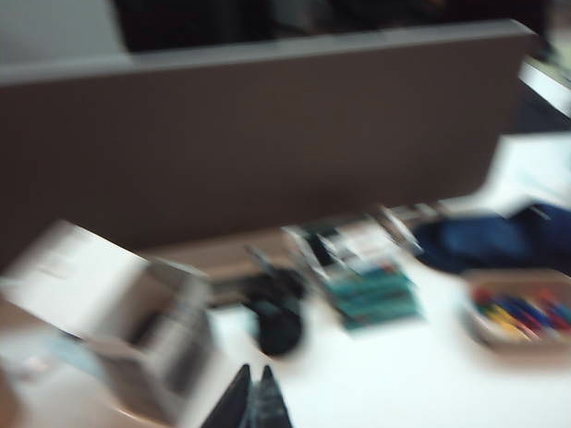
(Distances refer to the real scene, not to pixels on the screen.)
pixel <416, 218> to pixel <208, 99> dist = 44.6 cm
pixel <382, 364> ↔ pixel <467, 96> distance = 42.8 cm
sensor-to-pixel <467, 96> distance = 65.3 cm
est. distance pixel <49, 13> to pixel <329, 128> = 254.3 cm
pixel <127, 378> or pixel <382, 364> in front = pixel <127, 378>
pixel <208, 99> distance from viewpoint = 57.2 cm
depth at pixel <329, 128> = 63.8 cm
pixel <49, 13> or pixel <416, 218> farther away = pixel <49, 13>
